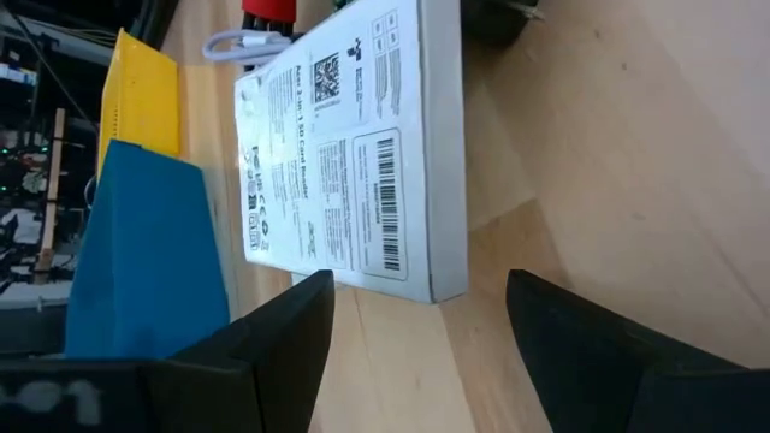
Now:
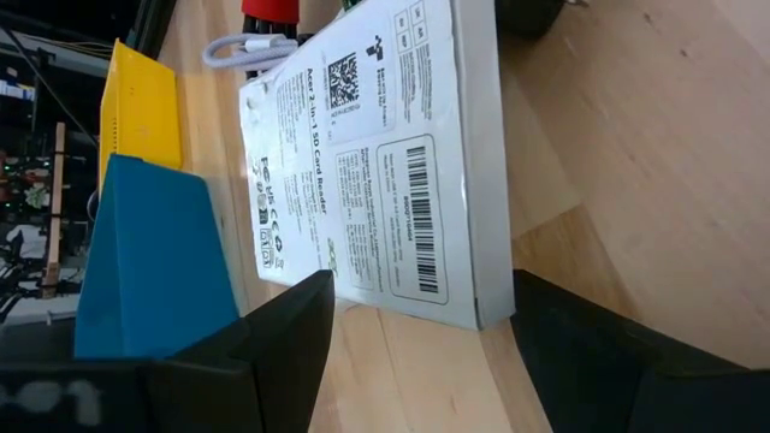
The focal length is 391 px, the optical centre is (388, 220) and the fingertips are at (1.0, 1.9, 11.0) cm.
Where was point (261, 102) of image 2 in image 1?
[255, 95]
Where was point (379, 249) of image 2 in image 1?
[352, 231]
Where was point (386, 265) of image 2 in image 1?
[357, 245]
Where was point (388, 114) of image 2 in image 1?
[363, 109]
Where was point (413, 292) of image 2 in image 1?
[379, 270]
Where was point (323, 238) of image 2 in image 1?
[304, 222]
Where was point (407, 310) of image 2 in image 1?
[373, 287]
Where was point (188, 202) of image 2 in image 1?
[183, 190]
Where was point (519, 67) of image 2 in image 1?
[488, 73]
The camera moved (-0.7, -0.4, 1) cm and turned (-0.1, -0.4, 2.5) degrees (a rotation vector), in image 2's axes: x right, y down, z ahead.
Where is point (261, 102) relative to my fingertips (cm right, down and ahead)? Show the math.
Same point in image 1: (255, 95)
Lens distortion: small
Corrected for the turn = (255, 95) rotated by (0.1, 0.4, -2.5) degrees = (253, 100)
Shift in x = 253 - 261 = -8 px, too small to triangulate
Depth ≈ 14.6 cm
Right of the camera = (x - centre x) * depth / focal length = (261 - 388) * 14.6 / 391 = -4.7 cm
Down from the camera = (y - centre y) * depth / focal length = (102 - 220) * 14.6 / 391 = -4.4 cm
From the fingertips = (right, down, depth) - fingertips = (-4.7, -4.4, 14.6) - (1.0, 1.9, 11.0) = (-5.7, -6.3, 3.6) cm
Is that point where the fingertips would close? no
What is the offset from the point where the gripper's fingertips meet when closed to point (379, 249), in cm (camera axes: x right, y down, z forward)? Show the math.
Same point in image 1: (352, 231)
Lens distortion: small
Corrected for the turn = (352, 231) rotated by (0.1, 0.4, -2.5) degrees = (355, 232)
Shift in x = 355 - 379 = -24 px
Pixels from centre = 355 - 388 = -33 px
Depth = (focal length * move right - pixels from centre * move ahead) / shift = (391 * (-0.7) - (-33) * 1) / (-24) = (-273.7 - (-33)) / (-24) = -240.7 / (-24) = 10.0 cm
Right of the camera = (x - centre x) * depth / focal length = (379 - 388) * 10.0 / 391 = -0.2 cm
Down from the camera = (y - centre y) * depth / focal length = (249 - 220) * 10.0 / 391 = 0.7 cm
From the fingertips = (right, down, depth) - fingertips = (-0.2, 0.7, 10.0) - (1.0, 1.9, 11.0) = (-1.2, -1.2, -1.0) cm
Is that point where the fingertips would close? maybe
